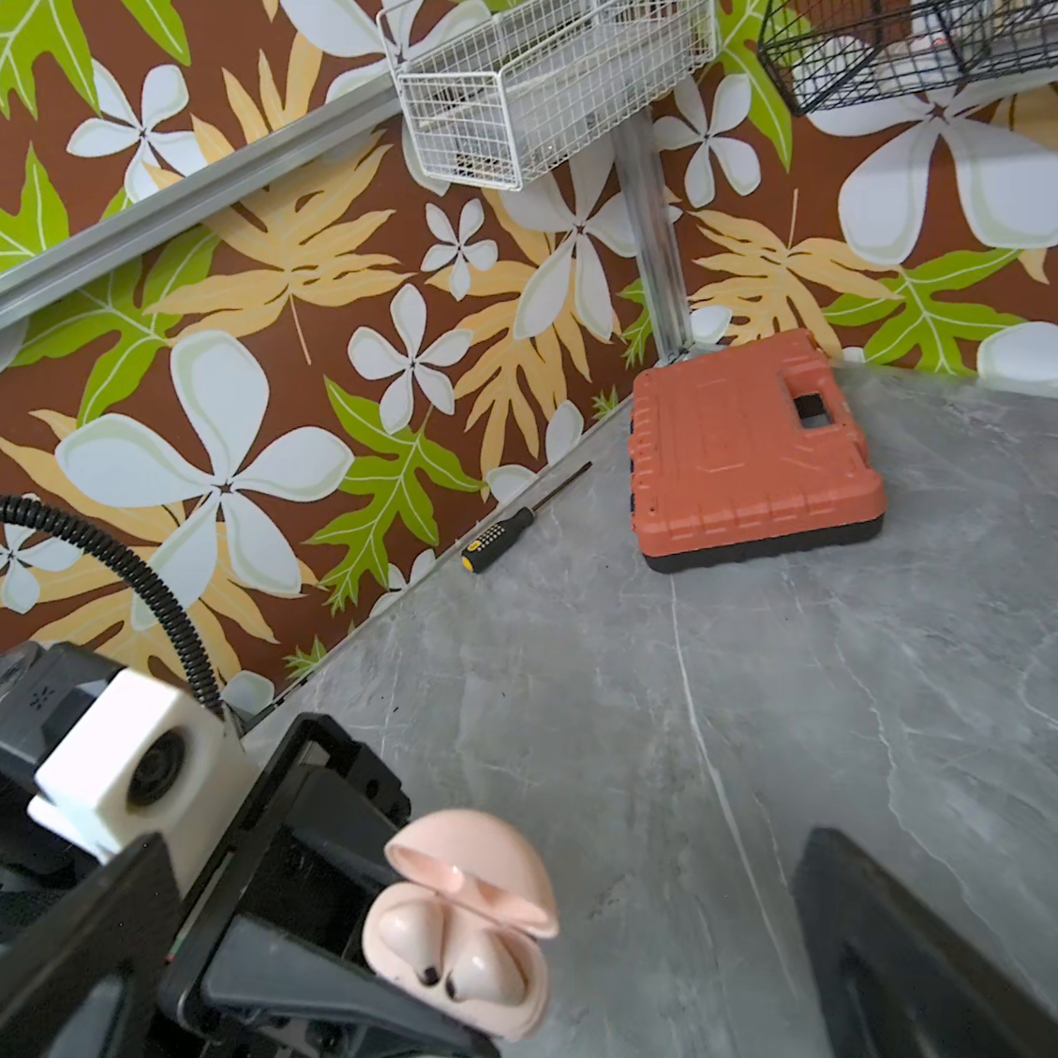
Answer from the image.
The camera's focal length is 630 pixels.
Determine the length of the lid @ 456,853. Measure in mm. A rough figure will do.

Approximately 41 millimetres.

What's the spatial distance between the pale pink earbud @ 482,970 and the lid @ 456,853 (mm)? A rough figure will do.

Approximately 24 millimetres.

